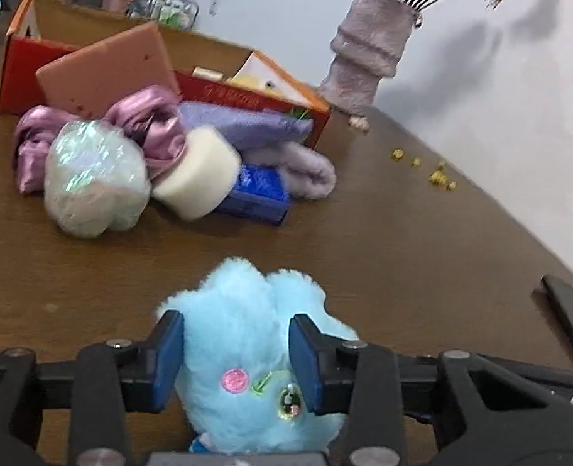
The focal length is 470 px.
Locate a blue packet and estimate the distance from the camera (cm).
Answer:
[258, 192], 35.9 cm

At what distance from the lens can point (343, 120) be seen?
79.7 centimetres

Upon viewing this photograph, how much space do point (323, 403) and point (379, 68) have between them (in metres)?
0.804

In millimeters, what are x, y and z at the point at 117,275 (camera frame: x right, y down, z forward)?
(-94, 25, 252)

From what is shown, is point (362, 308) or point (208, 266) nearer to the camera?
point (208, 266)

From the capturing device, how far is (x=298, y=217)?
1.334 feet

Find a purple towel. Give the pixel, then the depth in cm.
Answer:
[242,123], 35.9 cm

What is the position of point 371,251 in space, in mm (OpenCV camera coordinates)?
(75, 16, 414)

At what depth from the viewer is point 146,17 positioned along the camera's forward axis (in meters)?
2.045

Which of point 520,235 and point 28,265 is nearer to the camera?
point 28,265

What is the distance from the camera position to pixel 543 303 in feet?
1.624

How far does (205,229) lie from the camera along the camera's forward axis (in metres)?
0.330

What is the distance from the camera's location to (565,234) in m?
0.706

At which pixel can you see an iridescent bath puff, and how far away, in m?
(95,186), 0.248 m

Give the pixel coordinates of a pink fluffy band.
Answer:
(308, 170)

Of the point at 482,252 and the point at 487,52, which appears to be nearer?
the point at 482,252

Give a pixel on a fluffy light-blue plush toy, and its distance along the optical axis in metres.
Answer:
[249,356], 0.141 metres

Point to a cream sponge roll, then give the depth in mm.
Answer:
(195, 180), 298 mm

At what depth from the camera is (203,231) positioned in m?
0.327

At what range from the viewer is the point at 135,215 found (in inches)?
10.67

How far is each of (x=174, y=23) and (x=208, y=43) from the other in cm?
161.7

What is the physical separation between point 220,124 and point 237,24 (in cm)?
159.7

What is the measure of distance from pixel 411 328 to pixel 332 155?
0.313 meters
